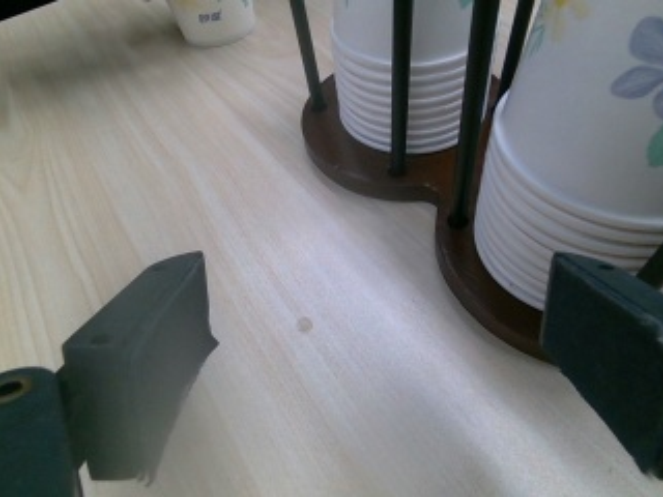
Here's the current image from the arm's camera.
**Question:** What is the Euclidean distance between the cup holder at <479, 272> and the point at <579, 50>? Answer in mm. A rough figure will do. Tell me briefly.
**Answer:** I'd say 87 mm.

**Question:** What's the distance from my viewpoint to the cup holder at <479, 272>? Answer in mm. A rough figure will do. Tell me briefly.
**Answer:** Its depth is about 166 mm.

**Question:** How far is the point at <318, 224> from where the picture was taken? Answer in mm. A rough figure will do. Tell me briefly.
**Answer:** I'd estimate 205 mm.

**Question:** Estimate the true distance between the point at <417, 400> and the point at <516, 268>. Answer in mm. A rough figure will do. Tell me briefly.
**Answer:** My estimate is 56 mm.

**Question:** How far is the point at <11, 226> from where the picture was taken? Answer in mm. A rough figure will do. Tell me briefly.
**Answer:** I'd estimate 231 mm.

